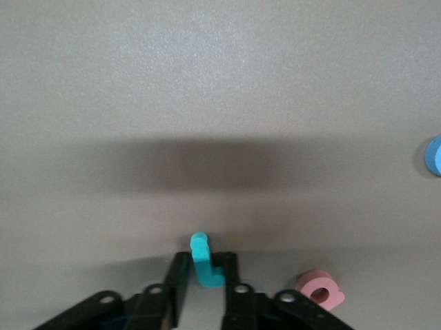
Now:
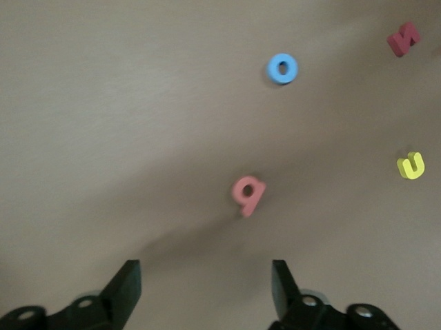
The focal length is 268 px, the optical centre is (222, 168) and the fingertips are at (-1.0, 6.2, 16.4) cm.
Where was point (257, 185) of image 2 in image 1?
[334, 294]
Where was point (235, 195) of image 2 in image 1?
[303, 292]
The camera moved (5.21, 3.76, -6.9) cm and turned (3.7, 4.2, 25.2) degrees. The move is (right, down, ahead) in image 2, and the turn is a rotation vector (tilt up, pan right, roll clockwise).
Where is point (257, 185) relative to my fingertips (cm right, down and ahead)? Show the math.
Same point in image 1: (334, 294)
Lens distortion: small
With the camera's turn undone = (334, 294) rotated by (-3.7, -4.2, -25.2) degrees = (360, 255)
Parallax in x = 360 − 257 = 103 px
Pixels from centre = 360 − 222 = 138 px
Depth = (focal length × move right − pixels from centre × move ahead) ÷ parallax = (268 × 5.21 − 138 × (-6.9)) ÷ 103 = (1396.28 − (-952.2)) ÷ 103 = 2348.48 ÷ 103 = 22.8 cm
Right of the camera = (x − centre x) × depth ÷ focal length = (257 − 222) × 22.8 ÷ 268 = 3.0 cm
Down from the camera = (y − centre y) × depth ÷ focal length = (185 − 168) × 22.8 ÷ 268 = 1.4 cm
Offset = (right, down, depth) − fingertips = (3.0, 1.4, 22.8) − (-1.0, 6.2, 16.4) = (4.0, -4.8, 6.4) cm
If I closed now, would that point be between the fingertips? no
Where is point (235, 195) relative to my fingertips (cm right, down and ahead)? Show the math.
Same point in image 1: (303, 292)
Lens distortion: small
With the camera's turn undone = (303, 292) rotated by (-3.7, -4.2, -25.2) degrees = (333, 267)
Parallax in x = 333 − 235 = 98 px
Pixels from centre = 333 − 222 = 111 px
Depth = (focal length × move right − pixels from centre × move ahead) ÷ parallax = (268 × 5.21 − 111 × (-6.9)) ÷ 98 = (1396.28 − (-765.9)) ÷ 98 = 2162.18 ÷ 98 = 22.1 cm
Right of the camera = (x − centre x) × depth ÷ focal length = (235 − 222) × 22.1 ÷ 268 = 1.1 cm
Down from the camera = (y − centre y) × depth ÷ focal length = (195 − 168) × 22.1 ÷ 268 = 2.2 cm
Offset = (right, down, depth) − fingertips = (1.1, 2.2, 22.1) − (-1.0, 6.2, 16.4) = (2.1, -4.0, 5.7) cm
If I closed now, would that point be between the fingertips? no
